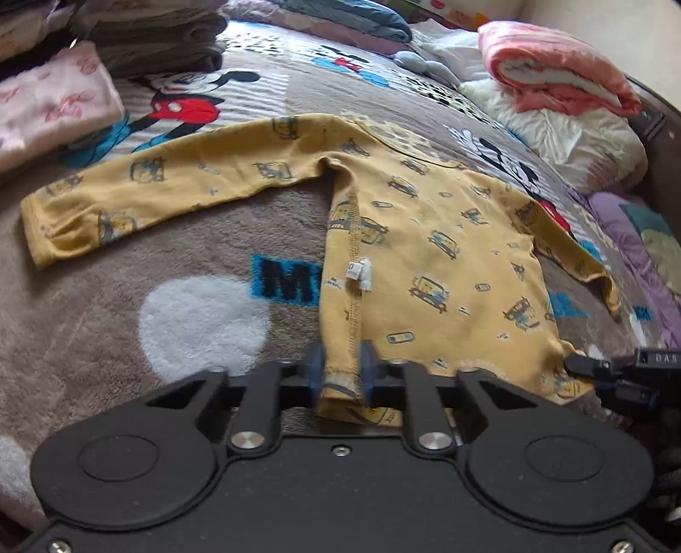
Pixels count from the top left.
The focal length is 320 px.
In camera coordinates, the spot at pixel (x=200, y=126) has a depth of 27 cm.
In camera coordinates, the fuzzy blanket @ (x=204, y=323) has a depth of 16 cm.
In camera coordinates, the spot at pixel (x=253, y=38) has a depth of 65 cm.
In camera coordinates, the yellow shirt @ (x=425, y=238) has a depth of 26 cm.
